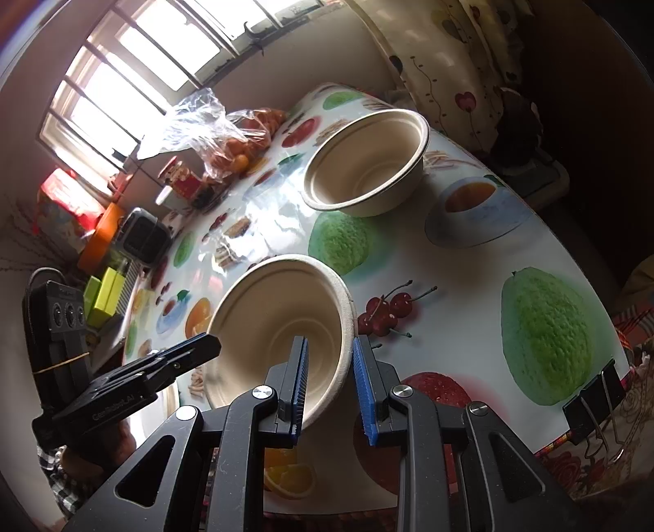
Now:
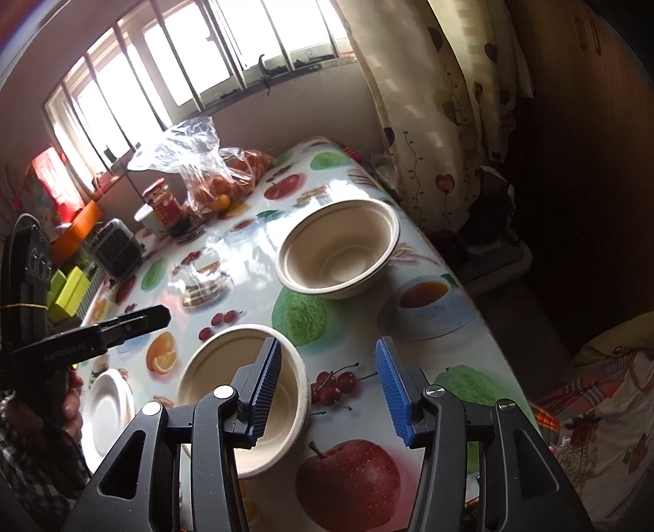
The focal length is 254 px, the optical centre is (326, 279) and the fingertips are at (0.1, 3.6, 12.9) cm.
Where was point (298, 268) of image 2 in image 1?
[327, 193]
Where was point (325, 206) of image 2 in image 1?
[344, 128]
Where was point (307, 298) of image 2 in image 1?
[343, 224]
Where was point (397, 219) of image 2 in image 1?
[423, 122]
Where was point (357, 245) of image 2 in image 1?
[387, 161]
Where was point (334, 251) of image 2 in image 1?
[363, 173]
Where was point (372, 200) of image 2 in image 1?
[393, 110]
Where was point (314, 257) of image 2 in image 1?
[343, 181]
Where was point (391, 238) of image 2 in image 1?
[420, 140]
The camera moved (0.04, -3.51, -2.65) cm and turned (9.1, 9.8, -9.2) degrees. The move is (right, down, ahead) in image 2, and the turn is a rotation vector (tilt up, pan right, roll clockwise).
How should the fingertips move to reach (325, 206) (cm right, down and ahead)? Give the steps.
Same point in image 1: (344, 128)
Lens distortion: too large to triangulate
Depth ≈ 28.7 cm
Right of the camera ≈ -0.2 cm
Down from the camera ≈ -8.5 cm
From the fingertips = (right, down, depth) − fingertips = (-0.2, -8.5, 28.7) − (0.1, 3.6, 12.9) = (-0.3, -12.1, 15.8) cm
Between the fingers? no
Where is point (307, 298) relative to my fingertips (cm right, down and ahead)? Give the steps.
Same point in image 1: (343, 224)
Lens distortion: small
With the camera's turn undone = (343, 224) rotated by (-9.1, -9.8, 9.2) degrees = (305, 265)
Shift in y = 265 − 298 = -33 px
Pixels from centre = 265 − 279 = -14 px
Depth = (focal length × move down − pixels from centre × move ahead) ÷ shift = (254 × (-3.51) − (-14) × (-2.65)) ÷ (-33) = (-891.54 − 37.1) ÷ (-33) = -928.64 ÷ (-33) = 28.1 cm
Right of the camera = (x − centre x) × depth ÷ focal length = (307 − 326) × 28.1 ÷ 254 = -2.1 cm
Down from the camera = (y − centre y) × depth ÷ focal length = (298 − 279) × 28.1 ÷ 254 = 2.1 cm
From the fingertips = (right, down, depth) − fingertips = (-2.1, 2.1, 28.1) − (0.1, 3.6, 12.9) = (-2.2, -1.5, 15.2) cm
Between the fingers? no
